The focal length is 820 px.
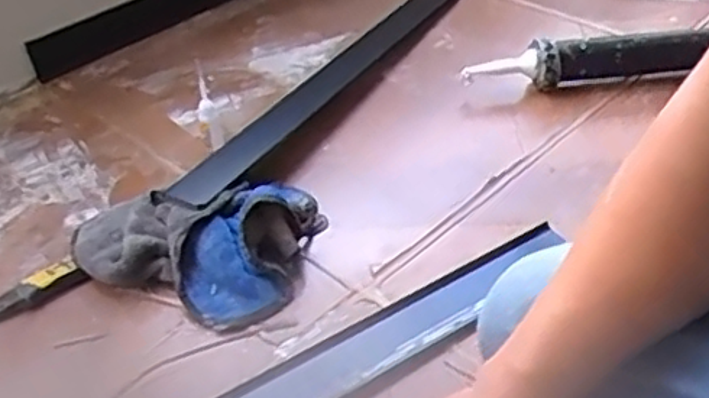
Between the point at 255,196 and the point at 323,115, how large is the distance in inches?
9.08

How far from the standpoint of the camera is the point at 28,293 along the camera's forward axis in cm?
79.9

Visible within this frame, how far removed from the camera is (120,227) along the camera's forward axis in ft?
2.740

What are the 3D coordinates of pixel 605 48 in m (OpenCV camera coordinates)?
(0.316, -0.189, 1.014)

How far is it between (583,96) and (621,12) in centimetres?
31.8

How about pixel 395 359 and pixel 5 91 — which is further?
pixel 5 91

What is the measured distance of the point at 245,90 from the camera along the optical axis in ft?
3.570

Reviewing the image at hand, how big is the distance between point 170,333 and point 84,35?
606mm

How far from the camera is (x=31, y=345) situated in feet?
2.527

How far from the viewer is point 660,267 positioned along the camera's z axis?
450mm

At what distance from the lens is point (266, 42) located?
1.186m

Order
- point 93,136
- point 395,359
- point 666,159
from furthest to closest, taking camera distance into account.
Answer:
point 93,136
point 395,359
point 666,159

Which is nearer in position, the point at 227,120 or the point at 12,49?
the point at 227,120

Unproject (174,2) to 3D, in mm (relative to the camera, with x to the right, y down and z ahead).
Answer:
(-278, -305, 1272)

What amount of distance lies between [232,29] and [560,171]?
54.7 cm

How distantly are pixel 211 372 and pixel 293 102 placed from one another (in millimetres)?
405

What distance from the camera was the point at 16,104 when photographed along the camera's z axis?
3.594 feet

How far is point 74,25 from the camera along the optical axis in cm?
117.3

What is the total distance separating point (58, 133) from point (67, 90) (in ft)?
0.376

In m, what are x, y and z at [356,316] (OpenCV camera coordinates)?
(0.003, 0.106, 0.754)

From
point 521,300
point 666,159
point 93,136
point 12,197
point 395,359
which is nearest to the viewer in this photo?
point 666,159

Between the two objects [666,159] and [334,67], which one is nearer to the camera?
[666,159]

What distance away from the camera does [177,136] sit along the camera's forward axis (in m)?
1.022
